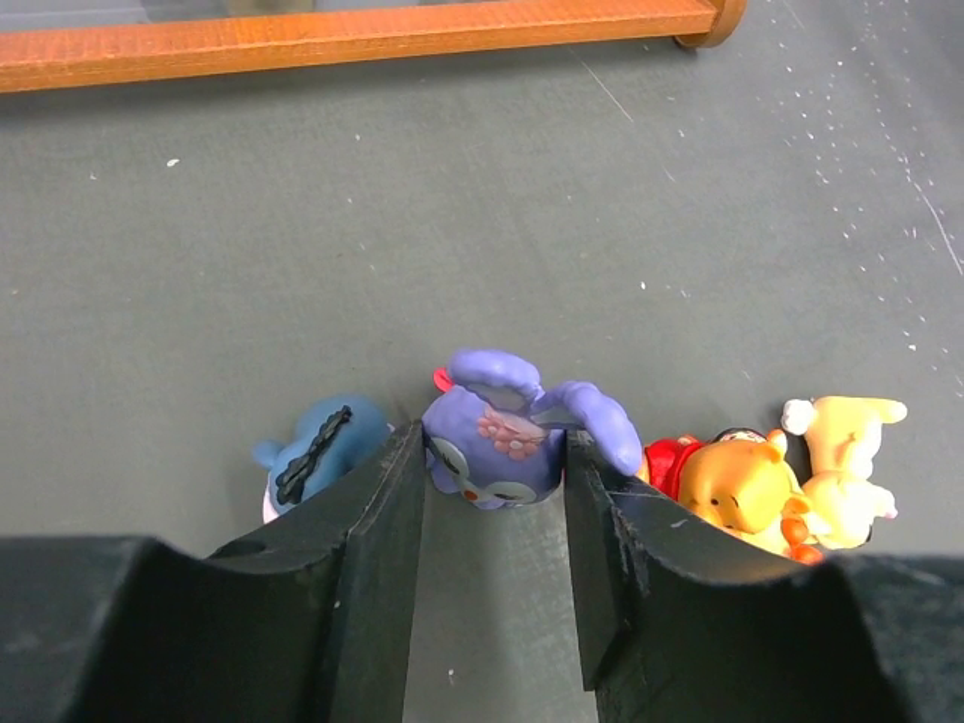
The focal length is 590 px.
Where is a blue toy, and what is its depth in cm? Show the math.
Position in the image: (336, 436)
Edge pixels: (266, 483), (377, 407)
Span in pixels = sqrt((377 - 266)^2 + (483 - 407)^2) = 135 px
Physical span ≈ 3.2 cm
Depth = focal length * physical span / span in pixels = 590 * 3.2 / 135 = 14.0 cm
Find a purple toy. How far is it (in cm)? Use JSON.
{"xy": [493, 428], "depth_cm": 12.9}
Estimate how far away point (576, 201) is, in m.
0.221
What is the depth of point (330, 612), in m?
0.063
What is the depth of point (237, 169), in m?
0.199
